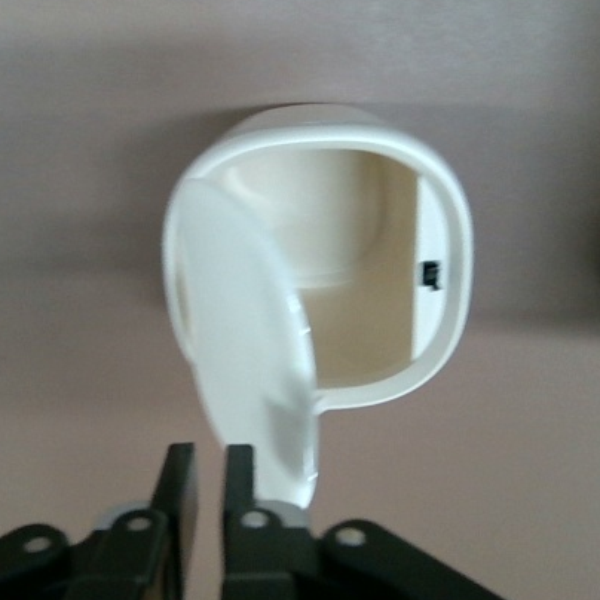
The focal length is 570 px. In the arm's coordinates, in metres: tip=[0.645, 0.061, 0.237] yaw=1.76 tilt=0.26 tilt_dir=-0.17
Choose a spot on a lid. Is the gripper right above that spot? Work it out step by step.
Lid: at (242, 330)
Going straight down, the gripper lands at: (236, 367)
Gap right in the image: about 0.003 m
Gap up in the image: about 0.014 m
Image right, in the arm's axes = (cos(yaw), sin(yaw)) = (cos(1.76), sin(1.76)) = (-0.188, 0.982)
Image up, in the arm's axes = (-sin(yaw), cos(yaw)) = (-0.982, -0.188)
Move = gap right * image right + gap up * image up = 0.003 * (-0.188, 0.982) + 0.014 * (-0.982, -0.188) = (-0.014, 0.000) m
Target = tip + move = (0.645, 0.061) + (-0.014, 0.000) = (0.631, 0.061) m
Length of the move = sqrt((-0.014)^2 + 0.000^2) = 0.014 m
Lined up (within 0.02 m)? 0.014 < 0.02, so yes
